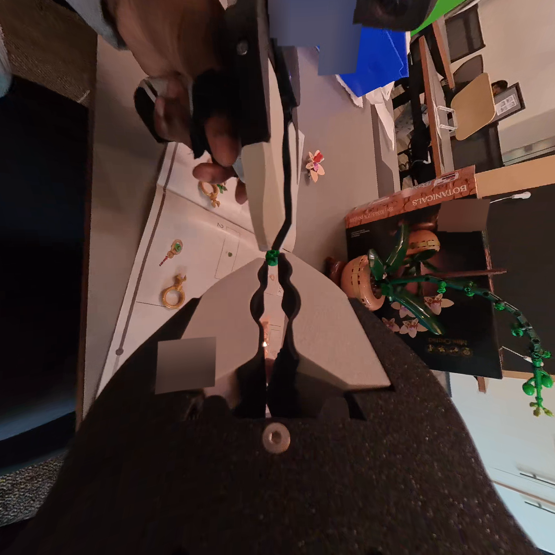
- What depth does the camera see the tan pot at pixel (364, 290) at? Roughly is fine.
- I'd say 12 inches.
- Quick sanity check: the small pale flower build at pixel (315, 165) more than 8 inches out from the camera? (Y/N)
- Y.
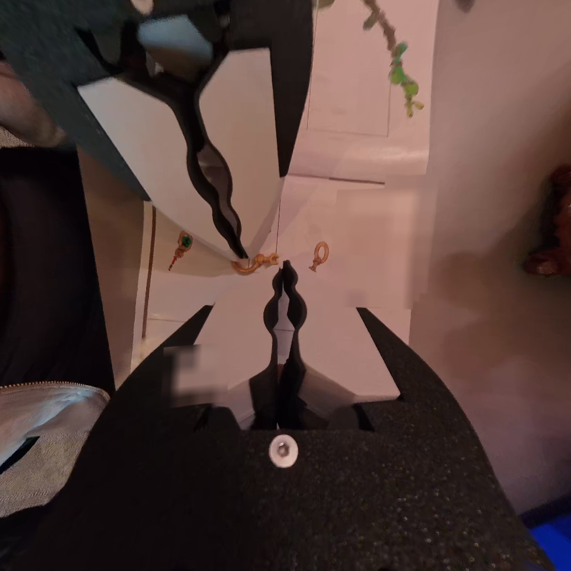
- What depth does the camera see the surface at (461, 380) at? Roughly is fine.
- I'd say 6 inches.
- Quick sanity check: the pale table at pixel (478, 278) more than 10 inches out from the camera? (Y/N)
- N.
